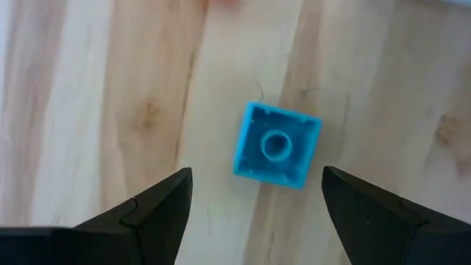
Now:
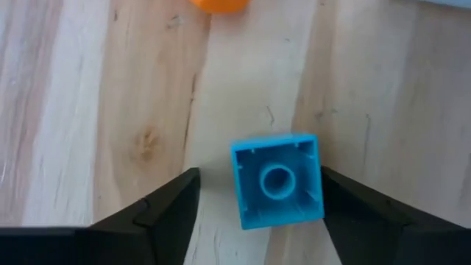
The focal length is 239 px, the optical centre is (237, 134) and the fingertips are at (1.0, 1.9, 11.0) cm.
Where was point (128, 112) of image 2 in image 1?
[132, 84]
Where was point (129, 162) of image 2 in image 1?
[132, 130]
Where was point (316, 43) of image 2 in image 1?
[304, 31]
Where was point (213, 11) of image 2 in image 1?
out of view
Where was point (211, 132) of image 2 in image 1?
[207, 105]
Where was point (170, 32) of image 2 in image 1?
[172, 11]
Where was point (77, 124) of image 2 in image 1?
[85, 94]
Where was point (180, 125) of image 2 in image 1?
[179, 97]
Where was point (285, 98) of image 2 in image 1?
[274, 77]
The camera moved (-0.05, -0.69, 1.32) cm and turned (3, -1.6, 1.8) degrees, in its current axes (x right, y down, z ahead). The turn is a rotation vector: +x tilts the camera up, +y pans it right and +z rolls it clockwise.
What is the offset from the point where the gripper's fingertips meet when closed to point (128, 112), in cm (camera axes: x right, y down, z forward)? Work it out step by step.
Same point in image 1: (132, 84)
Lens distortion: small
With the camera's turn undone = (132, 84) rotated by (-3, 1.6, -1.8) degrees = (139, 101)
Disparity in x = 139 - 128 = 11 px
Pixels from centre = 139 - 237 = -98 px
Depth = (focal length * move right - pixels from centre * move ahead) / disparity = (239 * (-0.05) - (-98) * 1.32) / 11 = (-11.95 - (-129.36)) / 11 = 117.41 / 11 = 10.7 cm
Right of the camera = (x - centre x) * depth / focal length = (128 - 237) * 10.7 / 239 = -4.9 cm
Down from the camera = (y - centre y) * depth / focal length = (112 - 134) * 10.7 / 239 = -1.0 cm
Offset = (right, down, depth) - fingertips = (-4.9, -1.0, 10.7) - (1.0, 1.9, 11.0) = (-5.9, -2.9, -0.3) cm
Would closing now pinch that exact spot? no
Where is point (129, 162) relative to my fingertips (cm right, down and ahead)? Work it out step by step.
Same point in image 1: (132, 130)
Lens distortion: small
With the camera's turn undone = (132, 130) rotated by (-3, 1.6, -1.8) degrees = (140, 146)
Disparity in y = 146 - 162 = -16 px
Pixels from centre = 146 - 134 = 12 px
Depth = (focal length * move down - pixels from centre * move ahead) / disparity = (239 * (-0.69) - 12 * 1.32) / (-16) = (-164.91 - 15.84) / (-16) = -180.75 / (-16) = 11.3 cm
Right of the camera = (x - centre x) * depth / focal length = (129 - 237) * 11.3 / 239 = -5.1 cm
Down from the camera = (y - centre y) * depth / focal length = (162 - 134) * 11.3 / 239 = 1.3 cm
Offset = (right, down, depth) - fingertips = (-5.1, 1.3, 11.3) - (1.0, 1.9, 11.0) = (-6.1, -0.6, 0.3) cm
Would closing now pinch that exact spot? no
